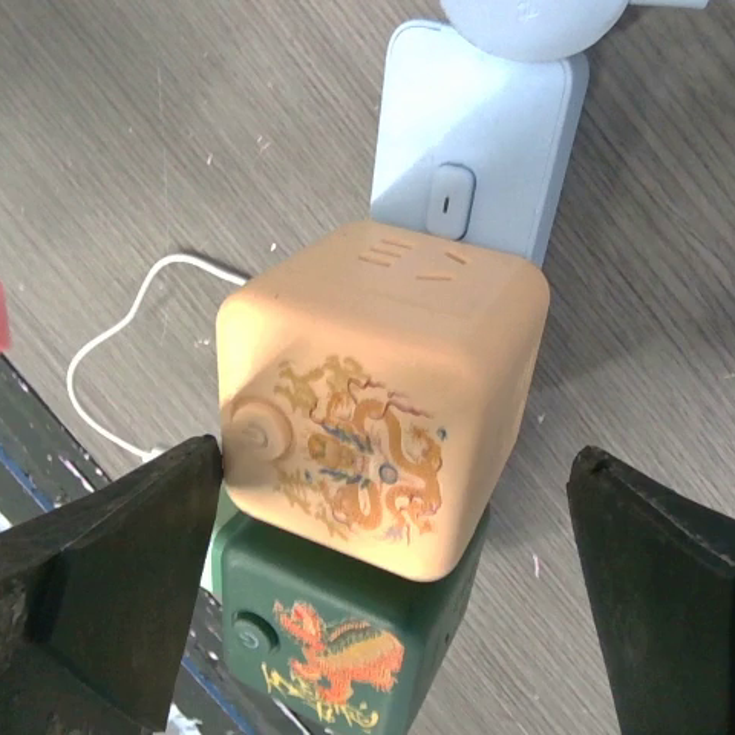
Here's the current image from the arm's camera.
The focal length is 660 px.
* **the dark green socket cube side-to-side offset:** 0.5in left
